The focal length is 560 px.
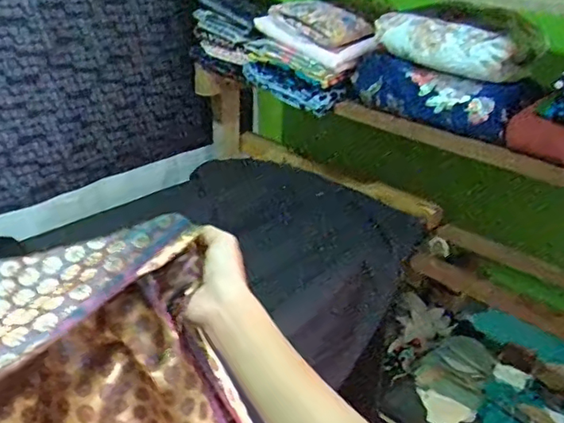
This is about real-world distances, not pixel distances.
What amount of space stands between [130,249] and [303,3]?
0.708 m

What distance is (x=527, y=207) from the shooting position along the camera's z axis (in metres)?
0.871

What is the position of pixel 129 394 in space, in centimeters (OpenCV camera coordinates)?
(-14.3, 17.1, 52.2)

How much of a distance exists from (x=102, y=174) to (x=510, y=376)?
91.9 centimetres

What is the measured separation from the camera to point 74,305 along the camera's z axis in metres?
0.421

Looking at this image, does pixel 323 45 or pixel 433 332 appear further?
pixel 433 332

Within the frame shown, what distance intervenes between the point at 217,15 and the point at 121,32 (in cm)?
20.2

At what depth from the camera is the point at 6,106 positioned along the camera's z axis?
101.9 cm

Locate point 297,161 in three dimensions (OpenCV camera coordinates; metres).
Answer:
(0.035, -0.113, 1.272)

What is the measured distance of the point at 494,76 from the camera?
2.933 ft

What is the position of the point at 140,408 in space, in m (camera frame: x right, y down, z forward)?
(-0.133, 0.184, 0.524)

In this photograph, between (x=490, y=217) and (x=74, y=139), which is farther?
(x=74, y=139)

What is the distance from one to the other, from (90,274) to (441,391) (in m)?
0.756

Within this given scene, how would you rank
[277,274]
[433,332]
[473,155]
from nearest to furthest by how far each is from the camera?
[473,155] < [433,332] < [277,274]

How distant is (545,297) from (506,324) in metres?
0.102

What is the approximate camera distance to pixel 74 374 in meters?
0.492

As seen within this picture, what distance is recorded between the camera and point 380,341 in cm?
110.3

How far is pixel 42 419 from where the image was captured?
49.5cm

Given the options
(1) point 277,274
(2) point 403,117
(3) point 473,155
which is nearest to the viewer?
(3) point 473,155

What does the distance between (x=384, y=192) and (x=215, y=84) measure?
0.432 metres

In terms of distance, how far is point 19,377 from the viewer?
0.496 meters

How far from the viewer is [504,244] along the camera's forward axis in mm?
1039

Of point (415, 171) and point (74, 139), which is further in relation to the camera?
point (74, 139)
